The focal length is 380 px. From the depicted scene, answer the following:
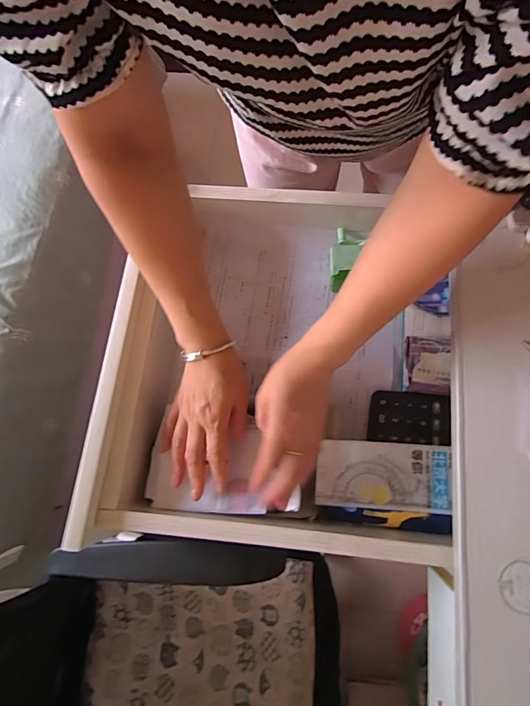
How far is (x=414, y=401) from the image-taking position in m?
0.48

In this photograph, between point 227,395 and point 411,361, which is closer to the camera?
point 227,395

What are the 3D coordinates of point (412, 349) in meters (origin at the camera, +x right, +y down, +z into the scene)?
(0.191, -0.006, 0.481)

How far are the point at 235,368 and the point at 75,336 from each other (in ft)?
2.41

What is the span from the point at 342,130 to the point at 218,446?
36.7 centimetres

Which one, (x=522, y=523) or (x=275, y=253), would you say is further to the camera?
(x=275, y=253)

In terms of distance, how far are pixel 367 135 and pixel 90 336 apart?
2.878ft

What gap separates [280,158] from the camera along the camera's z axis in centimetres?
56.6

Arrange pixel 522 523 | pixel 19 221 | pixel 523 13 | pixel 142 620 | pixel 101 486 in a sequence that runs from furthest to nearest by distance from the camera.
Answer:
pixel 19 221, pixel 142 620, pixel 101 486, pixel 522 523, pixel 523 13

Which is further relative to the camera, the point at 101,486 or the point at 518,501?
the point at 101,486

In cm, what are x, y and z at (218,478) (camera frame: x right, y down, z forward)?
(-4.8, 13.3, 42.5)

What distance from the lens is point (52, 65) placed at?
226 millimetres

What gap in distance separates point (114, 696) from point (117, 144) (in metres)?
0.81

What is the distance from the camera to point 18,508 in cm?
89.2

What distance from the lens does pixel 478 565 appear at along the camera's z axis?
337 mm

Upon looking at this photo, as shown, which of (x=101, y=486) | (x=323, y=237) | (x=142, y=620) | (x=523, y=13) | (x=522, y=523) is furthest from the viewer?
(x=142, y=620)

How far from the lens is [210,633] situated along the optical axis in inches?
26.54

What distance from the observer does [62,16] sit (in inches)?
8.39

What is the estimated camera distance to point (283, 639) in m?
0.66

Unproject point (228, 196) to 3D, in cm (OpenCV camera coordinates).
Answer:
(-4.5, -20.1, 48.2)

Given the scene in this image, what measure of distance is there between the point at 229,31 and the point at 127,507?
0.43m

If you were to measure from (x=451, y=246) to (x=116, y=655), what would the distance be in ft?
2.63

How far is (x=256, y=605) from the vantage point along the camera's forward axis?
66.2cm
